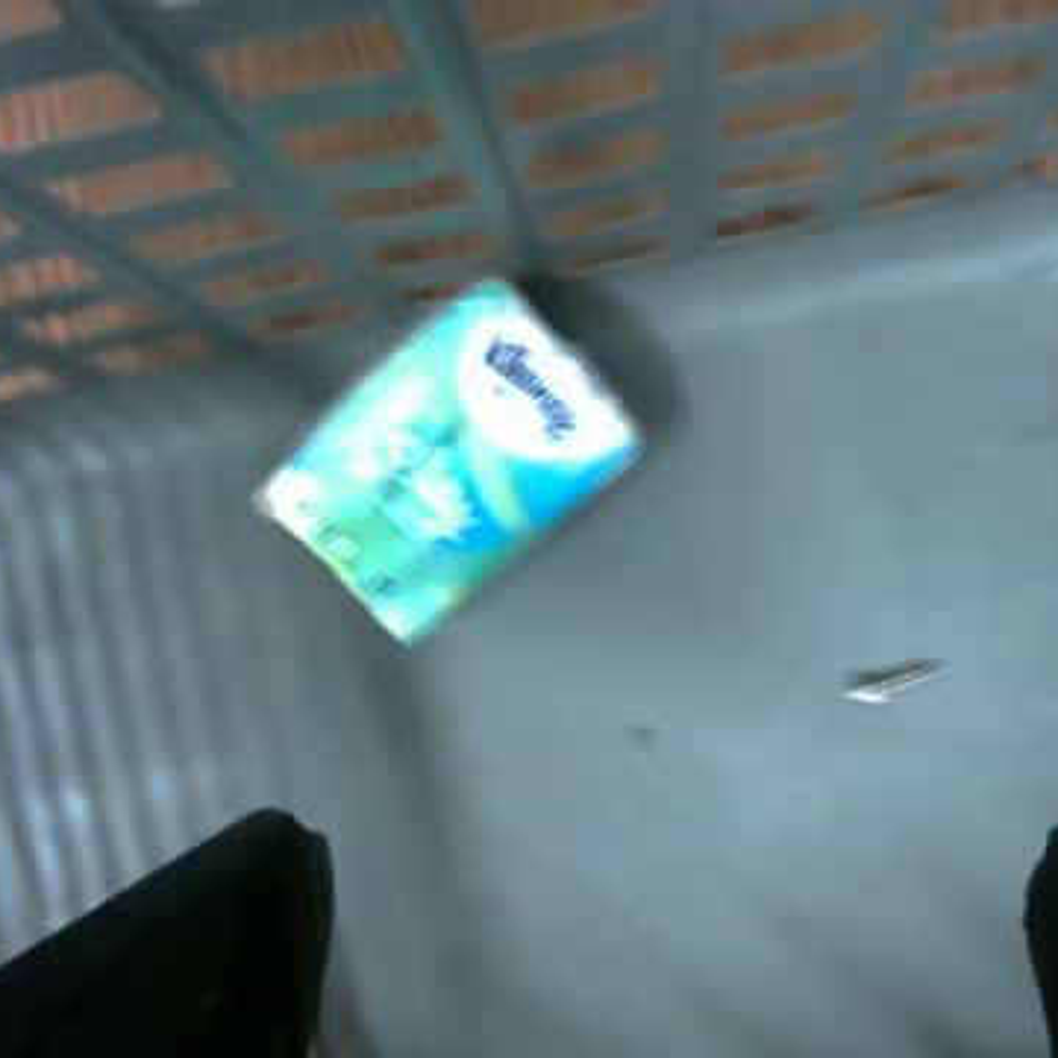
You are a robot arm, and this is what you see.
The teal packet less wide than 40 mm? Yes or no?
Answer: no
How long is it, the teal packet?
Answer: 74 mm
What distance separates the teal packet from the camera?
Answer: 214 mm
